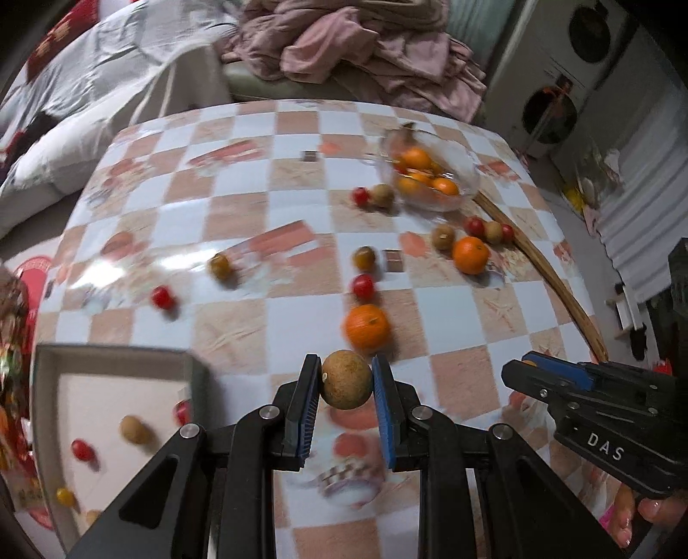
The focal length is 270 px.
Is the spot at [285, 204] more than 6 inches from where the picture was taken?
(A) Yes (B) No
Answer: A
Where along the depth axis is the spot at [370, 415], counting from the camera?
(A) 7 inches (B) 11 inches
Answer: A
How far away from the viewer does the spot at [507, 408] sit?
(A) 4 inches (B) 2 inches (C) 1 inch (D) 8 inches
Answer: D
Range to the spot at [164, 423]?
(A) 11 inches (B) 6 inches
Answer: B
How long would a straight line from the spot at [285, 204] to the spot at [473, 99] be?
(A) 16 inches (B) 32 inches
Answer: B
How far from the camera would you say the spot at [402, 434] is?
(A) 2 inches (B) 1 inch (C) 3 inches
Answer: C
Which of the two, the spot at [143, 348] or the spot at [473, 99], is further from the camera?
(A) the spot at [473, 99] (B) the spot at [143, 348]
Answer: A
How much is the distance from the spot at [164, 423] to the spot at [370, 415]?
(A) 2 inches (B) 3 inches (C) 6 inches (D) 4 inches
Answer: C
